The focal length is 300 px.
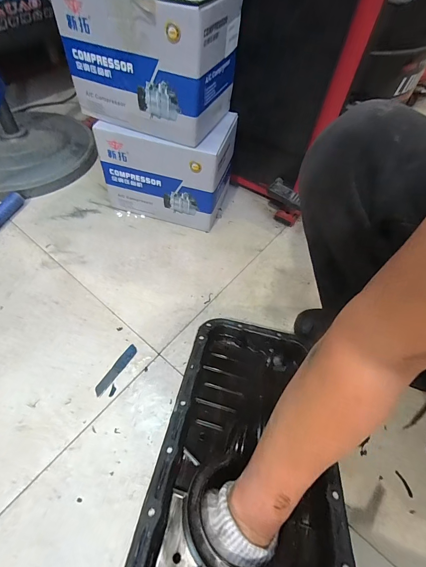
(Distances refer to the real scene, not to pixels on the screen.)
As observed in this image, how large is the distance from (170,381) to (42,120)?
914mm

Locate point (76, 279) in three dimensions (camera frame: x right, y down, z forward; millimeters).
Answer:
(-296, -10, 637)

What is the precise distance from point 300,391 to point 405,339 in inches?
3.94

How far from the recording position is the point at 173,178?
2.121 ft

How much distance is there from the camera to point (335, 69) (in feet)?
1.954

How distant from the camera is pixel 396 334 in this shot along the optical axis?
0.688 ft

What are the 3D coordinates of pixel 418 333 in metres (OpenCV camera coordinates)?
(0.136, 0.033, 0.201)

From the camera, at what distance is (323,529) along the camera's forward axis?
1.130ft

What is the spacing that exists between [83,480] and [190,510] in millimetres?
197

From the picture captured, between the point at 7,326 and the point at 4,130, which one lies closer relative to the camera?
the point at 7,326

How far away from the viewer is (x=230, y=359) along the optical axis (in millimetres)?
513

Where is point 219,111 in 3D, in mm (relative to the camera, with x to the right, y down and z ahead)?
(13, -383, 640)

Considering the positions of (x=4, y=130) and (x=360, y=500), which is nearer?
(x=360, y=500)

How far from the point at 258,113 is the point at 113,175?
374 mm

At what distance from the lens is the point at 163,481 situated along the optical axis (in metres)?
0.332

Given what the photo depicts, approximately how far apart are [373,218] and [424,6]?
0.476 meters

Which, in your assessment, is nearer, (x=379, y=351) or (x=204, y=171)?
(x=379, y=351)

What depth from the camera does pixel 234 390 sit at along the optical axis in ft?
1.533

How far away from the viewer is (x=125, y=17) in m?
0.442

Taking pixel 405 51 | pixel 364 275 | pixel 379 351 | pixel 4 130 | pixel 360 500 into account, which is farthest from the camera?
pixel 4 130

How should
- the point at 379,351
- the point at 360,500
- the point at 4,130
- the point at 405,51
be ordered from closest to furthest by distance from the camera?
the point at 379,351
the point at 360,500
the point at 405,51
the point at 4,130

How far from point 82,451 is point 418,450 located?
530 mm

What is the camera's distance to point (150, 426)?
0.489 metres
